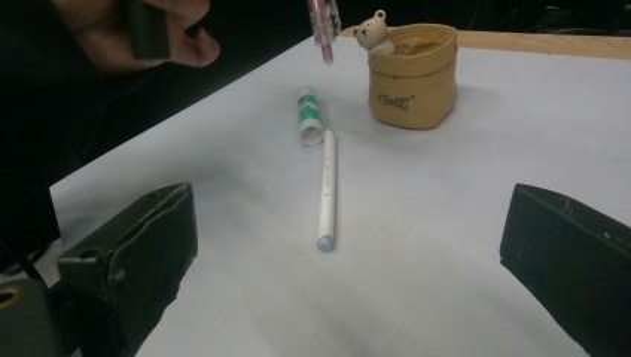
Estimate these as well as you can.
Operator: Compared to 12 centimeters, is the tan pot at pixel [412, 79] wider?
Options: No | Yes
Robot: No
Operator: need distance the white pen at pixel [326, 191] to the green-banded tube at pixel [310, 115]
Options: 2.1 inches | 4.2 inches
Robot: 4.2 inches
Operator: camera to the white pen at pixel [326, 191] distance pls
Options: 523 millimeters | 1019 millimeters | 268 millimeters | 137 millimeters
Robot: 268 millimeters
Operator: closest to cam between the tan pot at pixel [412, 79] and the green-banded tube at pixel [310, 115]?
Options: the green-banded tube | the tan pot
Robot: the tan pot
